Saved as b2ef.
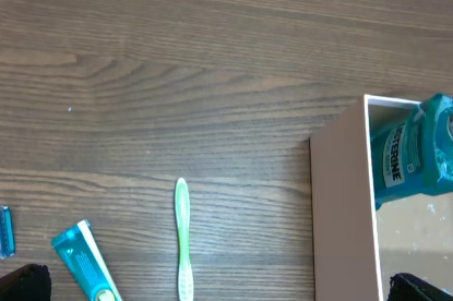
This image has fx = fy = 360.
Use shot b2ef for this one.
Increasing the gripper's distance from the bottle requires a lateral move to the left.
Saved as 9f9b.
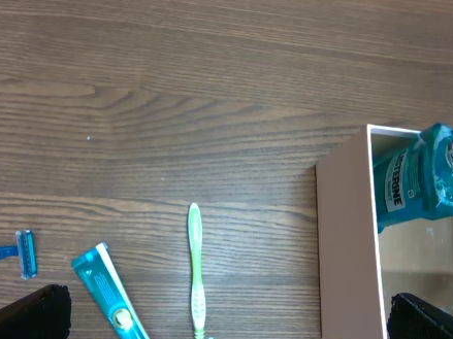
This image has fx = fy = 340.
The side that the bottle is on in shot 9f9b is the right.
